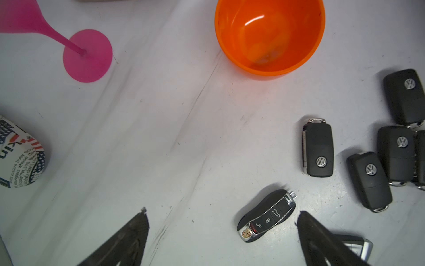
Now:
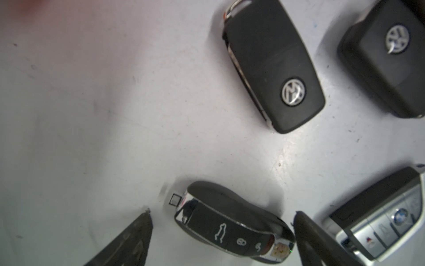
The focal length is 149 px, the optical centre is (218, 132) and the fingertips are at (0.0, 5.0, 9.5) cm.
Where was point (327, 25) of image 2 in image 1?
[347, 147]
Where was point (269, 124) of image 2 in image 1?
[304, 168]
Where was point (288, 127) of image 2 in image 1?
[312, 174]
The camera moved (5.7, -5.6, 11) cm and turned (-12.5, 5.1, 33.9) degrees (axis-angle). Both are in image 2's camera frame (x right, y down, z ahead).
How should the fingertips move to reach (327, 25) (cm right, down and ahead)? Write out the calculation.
Match in image 1: (347, 147)
Lens distortion: small, but non-square pixels can throw off triangulation
Depth by eye ≈ 8.5 cm
Right of the camera ≈ 6.3 cm
Down from the camera ≈ -5.8 cm
From the fingertips = (right, down, depth) − fingertips = (6.3, -5.8, 8.5) − (0.0, 5.0, 9.5) = (6.3, -10.8, -1.0) cm
Between the fingers? no
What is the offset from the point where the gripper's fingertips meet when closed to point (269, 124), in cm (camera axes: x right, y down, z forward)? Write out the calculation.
Match in image 1: (304, 168)
Lens distortion: small, but non-square pixels can throw off triangulation
Depth by eye ≈ 8.3 cm
Right of the camera = (x − centre x) × depth / focal length = (269 − 218) × 8.3 / 149 = 2.8 cm
Down from the camera = (y − centre y) × depth / focal length = (124 − 132) × 8.3 / 149 = -0.4 cm
From the fingertips = (right, down, depth) − fingertips = (2.8, -0.4, 8.3) − (0.0, 5.0, 9.5) = (2.8, -5.4, -1.2) cm
Between the fingers? no
